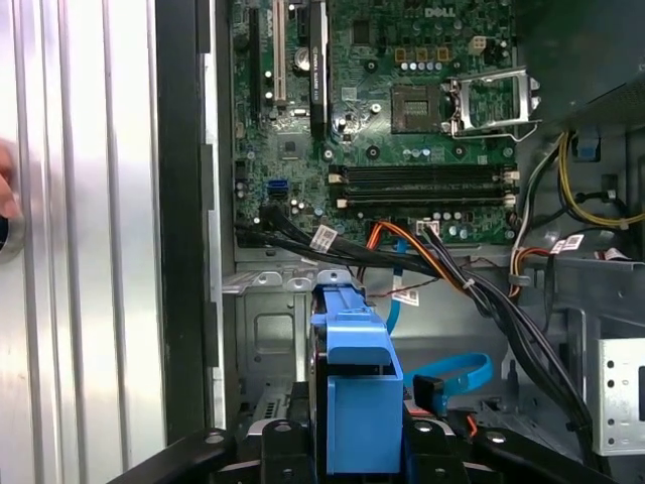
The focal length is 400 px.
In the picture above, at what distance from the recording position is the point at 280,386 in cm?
36.1

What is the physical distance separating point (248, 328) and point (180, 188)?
0.200 m

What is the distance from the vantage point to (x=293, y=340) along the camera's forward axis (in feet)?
1.183

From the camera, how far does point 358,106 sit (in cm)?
34.5

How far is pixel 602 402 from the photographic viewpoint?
0.204 m

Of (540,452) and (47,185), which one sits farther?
(47,185)

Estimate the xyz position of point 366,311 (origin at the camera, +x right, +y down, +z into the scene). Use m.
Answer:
(0.016, 0.022, 0.139)

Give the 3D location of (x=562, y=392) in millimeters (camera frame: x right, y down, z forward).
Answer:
(147, 89, 240)

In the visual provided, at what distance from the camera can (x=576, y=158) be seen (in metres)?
0.358

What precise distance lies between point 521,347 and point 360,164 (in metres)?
0.188

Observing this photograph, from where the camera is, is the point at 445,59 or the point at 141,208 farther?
the point at 141,208

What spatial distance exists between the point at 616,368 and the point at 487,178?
0.598ft

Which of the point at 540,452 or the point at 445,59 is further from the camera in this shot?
the point at 445,59

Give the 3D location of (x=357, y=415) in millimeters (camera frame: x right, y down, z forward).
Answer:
(10, 46, 109)

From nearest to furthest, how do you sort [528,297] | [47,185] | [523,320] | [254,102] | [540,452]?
[540,452]
[523,320]
[528,297]
[254,102]
[47,185]

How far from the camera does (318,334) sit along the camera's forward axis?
0.127 metres

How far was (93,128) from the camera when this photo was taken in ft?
1.184

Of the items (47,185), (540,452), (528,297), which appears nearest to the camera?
(540,452)

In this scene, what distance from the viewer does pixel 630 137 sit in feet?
1.165

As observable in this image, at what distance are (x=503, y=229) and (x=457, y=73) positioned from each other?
0.142 meters

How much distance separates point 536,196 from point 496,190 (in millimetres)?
49

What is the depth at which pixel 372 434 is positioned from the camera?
10.9cm

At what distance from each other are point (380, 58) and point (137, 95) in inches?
8.68
